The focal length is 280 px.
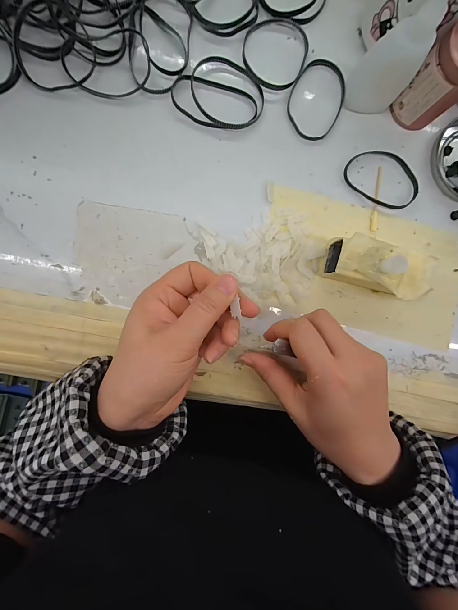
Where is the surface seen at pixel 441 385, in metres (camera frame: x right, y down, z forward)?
(0.205, 0.078, 0.268)

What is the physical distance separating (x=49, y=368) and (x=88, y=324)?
4.9cm

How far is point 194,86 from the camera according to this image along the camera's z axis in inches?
9.19

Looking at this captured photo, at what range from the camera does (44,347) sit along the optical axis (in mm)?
229

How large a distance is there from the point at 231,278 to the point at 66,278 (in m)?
0.15

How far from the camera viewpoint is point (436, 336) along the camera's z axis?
267 mm

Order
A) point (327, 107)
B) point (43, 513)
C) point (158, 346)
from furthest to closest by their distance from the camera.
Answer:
point (327, 107) > point (43, 513) > point (158, 346)

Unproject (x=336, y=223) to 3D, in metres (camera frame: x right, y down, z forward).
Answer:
(0.099, -0.075, 0.255)

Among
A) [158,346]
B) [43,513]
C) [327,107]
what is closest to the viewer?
[158,346]

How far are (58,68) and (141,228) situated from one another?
0.14 metres

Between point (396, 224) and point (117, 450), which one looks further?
point (396, 224)

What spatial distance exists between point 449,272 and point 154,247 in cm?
27.8

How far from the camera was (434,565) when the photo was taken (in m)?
0.23

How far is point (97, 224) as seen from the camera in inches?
9.39

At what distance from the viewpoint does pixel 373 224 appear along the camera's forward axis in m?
0.26

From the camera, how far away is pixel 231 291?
0.19 metres

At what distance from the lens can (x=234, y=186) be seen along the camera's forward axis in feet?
0.81

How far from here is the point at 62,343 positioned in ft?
0.76

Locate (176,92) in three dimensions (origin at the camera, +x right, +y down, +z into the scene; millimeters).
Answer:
(-44, -179, 234)

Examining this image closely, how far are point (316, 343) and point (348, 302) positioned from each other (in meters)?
0.09

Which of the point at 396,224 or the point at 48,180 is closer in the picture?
the point at 48,180

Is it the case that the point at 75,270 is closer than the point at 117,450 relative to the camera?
No

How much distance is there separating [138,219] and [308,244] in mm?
152
